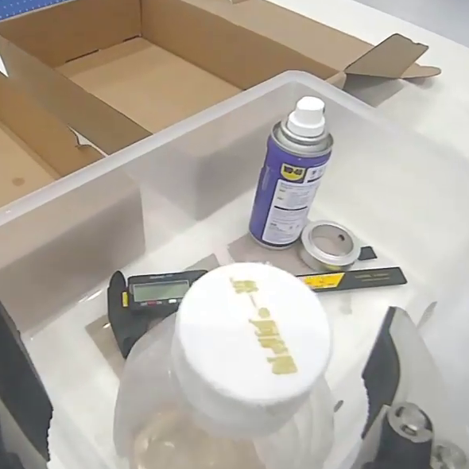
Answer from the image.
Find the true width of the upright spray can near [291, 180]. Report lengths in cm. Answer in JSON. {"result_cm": 4.2}
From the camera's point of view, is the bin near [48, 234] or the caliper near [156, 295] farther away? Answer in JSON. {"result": "caliper"}
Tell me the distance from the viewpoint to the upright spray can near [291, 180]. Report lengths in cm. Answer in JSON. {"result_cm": 26.1}
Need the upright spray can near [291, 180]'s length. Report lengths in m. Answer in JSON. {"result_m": 0.116}
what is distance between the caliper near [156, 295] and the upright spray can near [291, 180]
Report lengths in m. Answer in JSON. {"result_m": 0.123}
